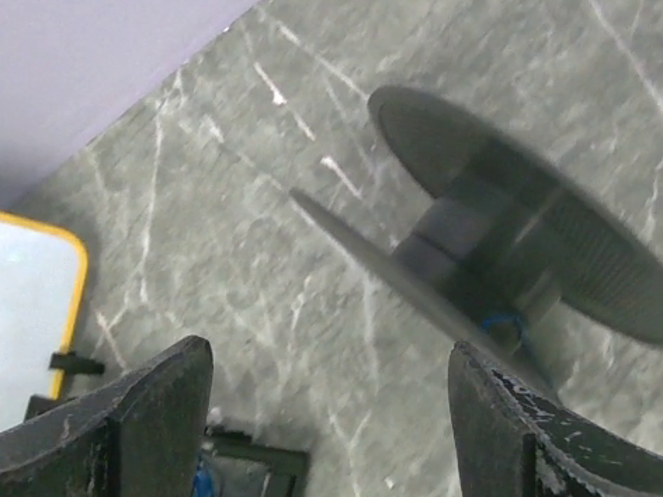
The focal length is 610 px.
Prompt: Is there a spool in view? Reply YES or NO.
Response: YES

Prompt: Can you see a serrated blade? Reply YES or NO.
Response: NO

